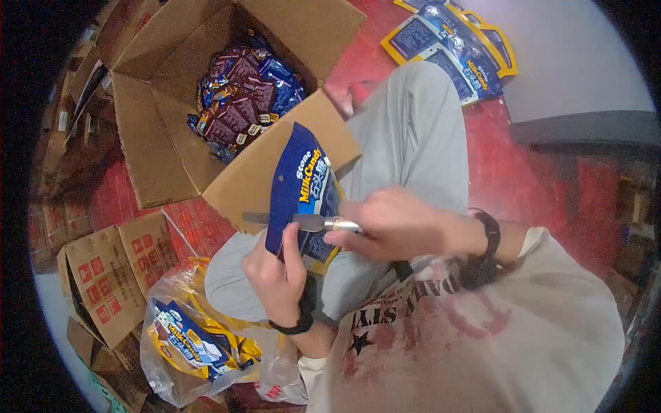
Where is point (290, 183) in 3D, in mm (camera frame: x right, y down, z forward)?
(-76, -38, 263)

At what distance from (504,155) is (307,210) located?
665mm

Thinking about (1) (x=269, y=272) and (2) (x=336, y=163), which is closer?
(1) (x=269, y=272)

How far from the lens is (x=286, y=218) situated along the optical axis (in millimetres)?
246

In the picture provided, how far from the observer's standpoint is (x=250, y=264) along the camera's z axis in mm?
223

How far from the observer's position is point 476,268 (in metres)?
0.234

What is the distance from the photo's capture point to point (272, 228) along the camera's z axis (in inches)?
8.54

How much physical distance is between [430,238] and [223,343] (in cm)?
53.3

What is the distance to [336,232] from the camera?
256mm

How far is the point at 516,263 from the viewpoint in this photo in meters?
0.231

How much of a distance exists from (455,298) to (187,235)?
77.5cm

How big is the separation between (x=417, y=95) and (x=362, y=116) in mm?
142

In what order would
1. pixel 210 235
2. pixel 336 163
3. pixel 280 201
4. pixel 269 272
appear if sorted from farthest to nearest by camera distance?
pixel 210 235, pixel 336 163, pixel 280 201, pixel 269 272

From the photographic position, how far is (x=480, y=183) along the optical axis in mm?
584

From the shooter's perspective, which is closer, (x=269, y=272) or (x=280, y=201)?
(x=269, y=272)

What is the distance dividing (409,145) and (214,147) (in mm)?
449

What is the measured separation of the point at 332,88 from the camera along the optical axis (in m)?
0.527

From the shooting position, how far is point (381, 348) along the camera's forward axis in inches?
9.63

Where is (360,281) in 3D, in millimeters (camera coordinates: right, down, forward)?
(23, 153, 455)

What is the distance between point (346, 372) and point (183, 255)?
685 millimetres

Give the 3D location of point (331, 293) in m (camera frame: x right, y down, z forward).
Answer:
(-0.041, 0.174, 0.437)

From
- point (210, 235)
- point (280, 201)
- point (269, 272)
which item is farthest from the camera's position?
point (210, 235)

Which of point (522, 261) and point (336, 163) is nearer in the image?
point (522, 261)
